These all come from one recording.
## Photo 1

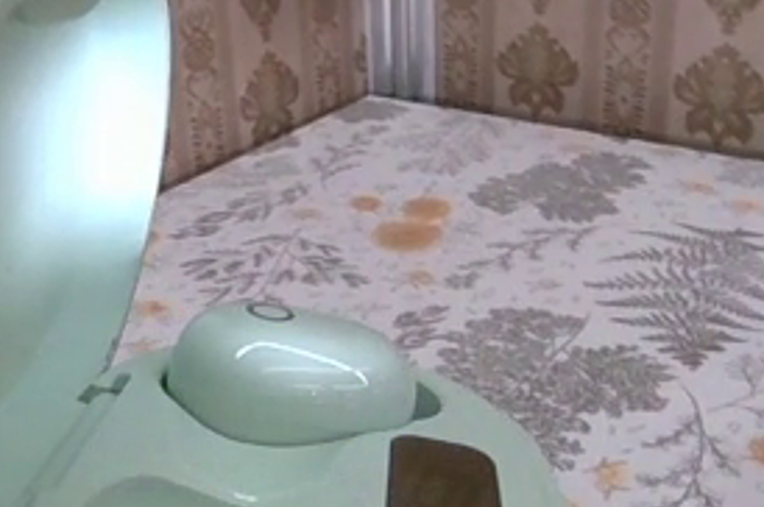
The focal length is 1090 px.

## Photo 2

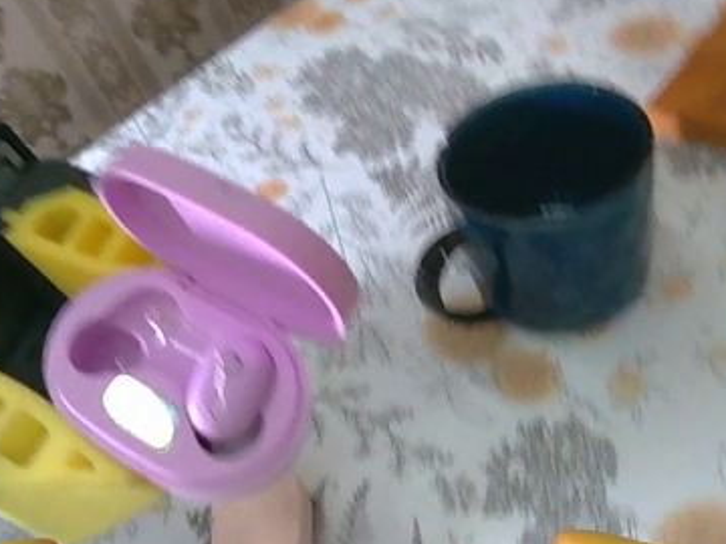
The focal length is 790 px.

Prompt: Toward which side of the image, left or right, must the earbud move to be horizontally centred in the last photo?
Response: right

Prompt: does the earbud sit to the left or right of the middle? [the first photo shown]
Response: left

